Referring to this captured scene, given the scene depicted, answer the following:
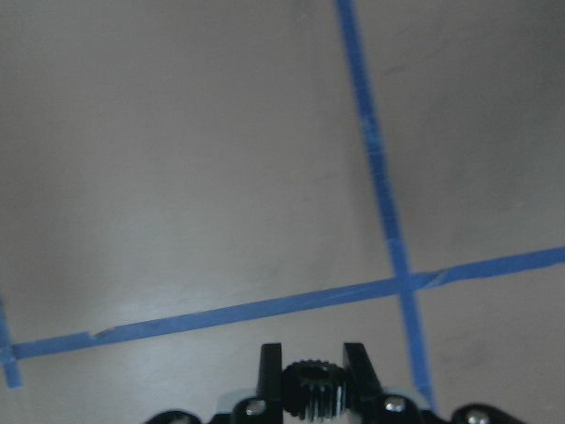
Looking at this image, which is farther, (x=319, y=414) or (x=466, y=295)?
(x=466, y=295)

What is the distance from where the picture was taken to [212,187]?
24.7 cm

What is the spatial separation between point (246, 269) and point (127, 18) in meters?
0.16

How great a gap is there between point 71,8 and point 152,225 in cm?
13.0

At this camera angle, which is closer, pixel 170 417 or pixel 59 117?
pixel 170 417

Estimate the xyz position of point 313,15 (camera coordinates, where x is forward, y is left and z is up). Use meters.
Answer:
(0.237, -0.017, 0.108)

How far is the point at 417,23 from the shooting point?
9.23 inches

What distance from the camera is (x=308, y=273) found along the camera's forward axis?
249mm

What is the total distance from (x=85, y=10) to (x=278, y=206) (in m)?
0.15

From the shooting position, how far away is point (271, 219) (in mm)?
247

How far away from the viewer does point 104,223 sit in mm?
252

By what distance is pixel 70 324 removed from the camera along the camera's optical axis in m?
0.26

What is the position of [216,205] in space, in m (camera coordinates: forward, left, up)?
(0.248, 0.038, 0.004)

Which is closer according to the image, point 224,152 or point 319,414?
point 319,414

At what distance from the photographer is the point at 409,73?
237mm

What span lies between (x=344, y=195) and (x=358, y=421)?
14.9 cm

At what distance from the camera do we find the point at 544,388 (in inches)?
9.74

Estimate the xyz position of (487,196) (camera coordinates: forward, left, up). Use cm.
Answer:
(24.0, -11.4, 0.9)

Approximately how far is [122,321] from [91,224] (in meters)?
0.06

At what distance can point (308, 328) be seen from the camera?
0.825 ft

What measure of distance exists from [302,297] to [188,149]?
0.352ft
